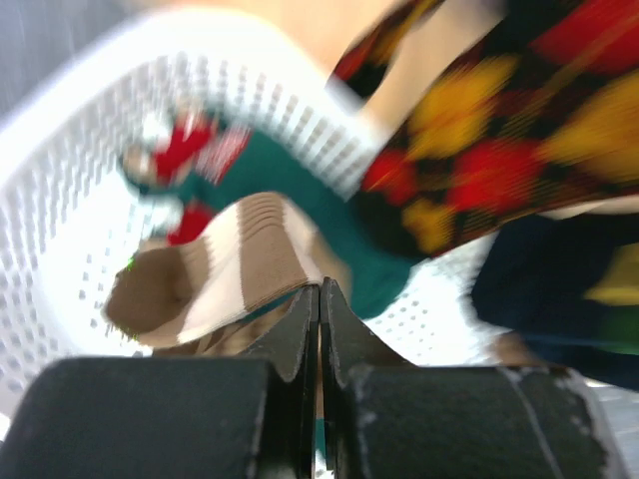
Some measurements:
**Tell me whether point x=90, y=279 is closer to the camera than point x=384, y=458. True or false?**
False

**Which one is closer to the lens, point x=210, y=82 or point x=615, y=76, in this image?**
Point x=615, y=76

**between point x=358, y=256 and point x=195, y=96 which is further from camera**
Point x=358, y=256

